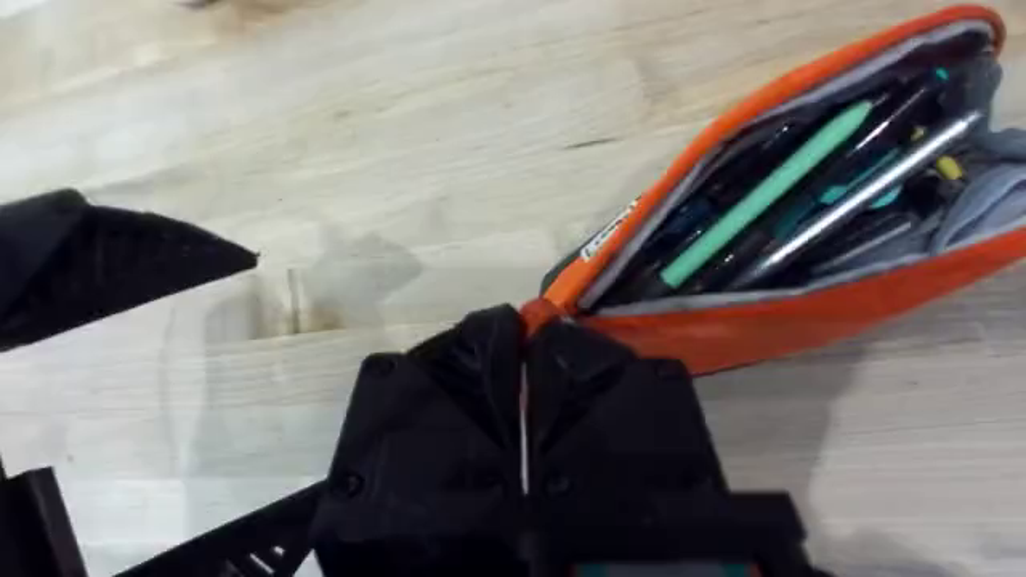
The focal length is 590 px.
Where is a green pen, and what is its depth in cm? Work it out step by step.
Location: (839, 129)
Edges: (663, 283), (869, 102)
Size in pixels = √((869 − 663)² + (283 − 102)²) = 274 px
Actual size ≈ 11.5 cm
Depth = focal length × actual size / size in pixels = 590 × 11.5 / 274 = 24.8 cm
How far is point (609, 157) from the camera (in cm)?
33.5
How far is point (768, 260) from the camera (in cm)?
25.6
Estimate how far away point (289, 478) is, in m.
0.38
